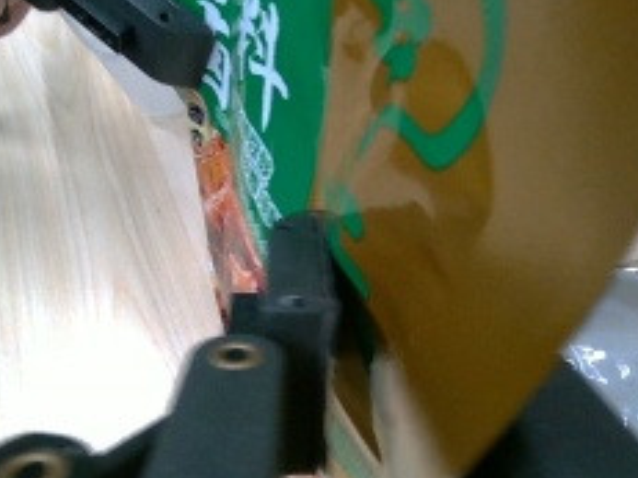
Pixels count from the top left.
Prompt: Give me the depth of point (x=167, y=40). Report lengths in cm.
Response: Approximately 14.5 cm.

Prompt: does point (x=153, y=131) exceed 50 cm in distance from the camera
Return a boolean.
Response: False

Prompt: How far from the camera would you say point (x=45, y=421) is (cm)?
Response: Approximately 22.9 cm.

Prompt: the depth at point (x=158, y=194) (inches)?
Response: Approximately 11.3 in.

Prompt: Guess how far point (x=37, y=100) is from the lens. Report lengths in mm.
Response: Approximately 357 mm.

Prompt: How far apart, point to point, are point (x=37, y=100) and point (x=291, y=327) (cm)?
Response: Approximately 34.1 cm.

